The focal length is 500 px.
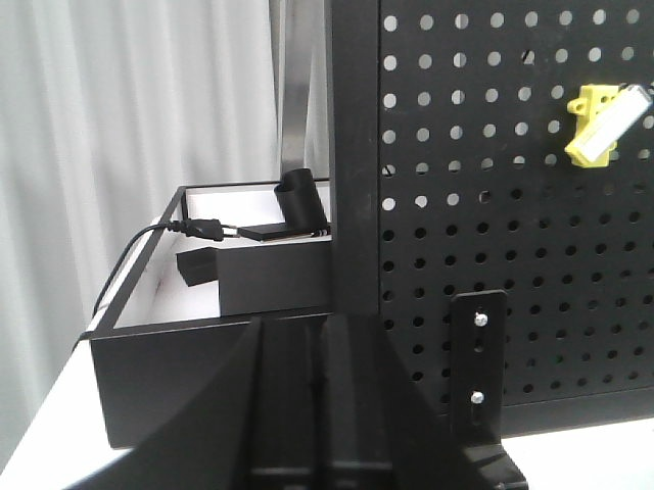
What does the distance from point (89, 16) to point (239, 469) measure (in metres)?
0.963

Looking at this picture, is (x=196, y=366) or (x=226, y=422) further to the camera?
(x=196, y=366)

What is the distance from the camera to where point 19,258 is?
0.923 meters

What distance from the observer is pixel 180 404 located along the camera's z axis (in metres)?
0.288

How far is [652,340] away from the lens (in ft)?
0.919

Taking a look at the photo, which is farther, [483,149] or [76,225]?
[76,225]

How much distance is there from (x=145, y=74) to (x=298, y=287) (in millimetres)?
737

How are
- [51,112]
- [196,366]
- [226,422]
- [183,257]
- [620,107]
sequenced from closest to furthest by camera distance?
1. [226,422]
2. [620,107]
3. [196,366]
4. [183,257]
5. [51,112]

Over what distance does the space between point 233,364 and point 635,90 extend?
22.2 centimetres

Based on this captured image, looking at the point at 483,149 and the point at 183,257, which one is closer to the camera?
the point at 483,149

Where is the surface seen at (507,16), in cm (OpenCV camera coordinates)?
(8.4, -9.1, 22.4)

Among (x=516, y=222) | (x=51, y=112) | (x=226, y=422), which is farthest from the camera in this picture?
(x=51, y=112)

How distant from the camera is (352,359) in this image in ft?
0.297

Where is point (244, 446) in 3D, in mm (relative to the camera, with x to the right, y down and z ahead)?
(-9, 29, 65)

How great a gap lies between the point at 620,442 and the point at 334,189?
219 mm

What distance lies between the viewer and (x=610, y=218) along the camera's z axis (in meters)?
0.257

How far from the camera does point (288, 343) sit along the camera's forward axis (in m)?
0.097

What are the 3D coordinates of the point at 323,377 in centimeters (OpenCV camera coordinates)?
(0.1, 2.6, 8.6)

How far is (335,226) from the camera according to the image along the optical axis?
24.3 cm

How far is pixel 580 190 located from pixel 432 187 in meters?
0.076

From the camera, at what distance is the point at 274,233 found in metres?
0.521

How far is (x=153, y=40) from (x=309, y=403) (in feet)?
3.013

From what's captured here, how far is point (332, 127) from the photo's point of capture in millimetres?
230
